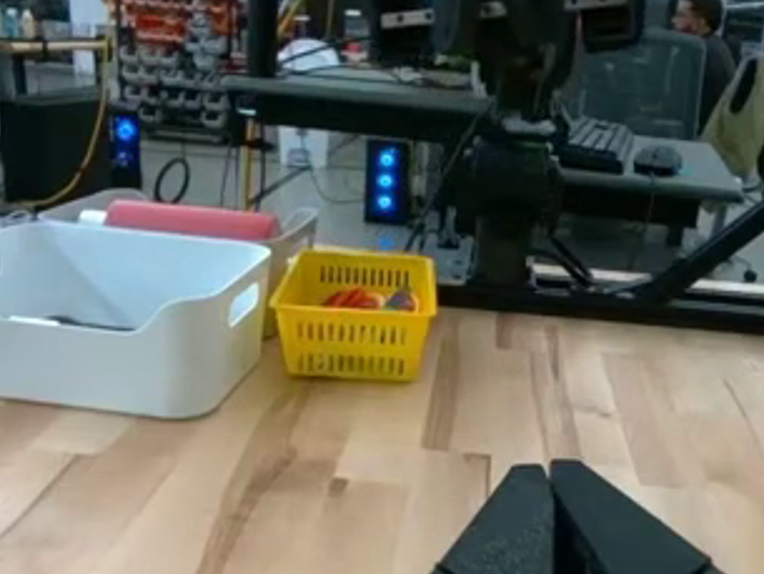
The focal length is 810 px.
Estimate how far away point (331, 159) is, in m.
3.58
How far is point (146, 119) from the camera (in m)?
4.41
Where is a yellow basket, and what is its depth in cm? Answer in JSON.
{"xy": [356, 344], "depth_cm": 56.7}
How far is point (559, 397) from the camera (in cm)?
58.5
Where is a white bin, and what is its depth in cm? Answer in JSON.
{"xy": [106, 349], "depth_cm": 48.2}
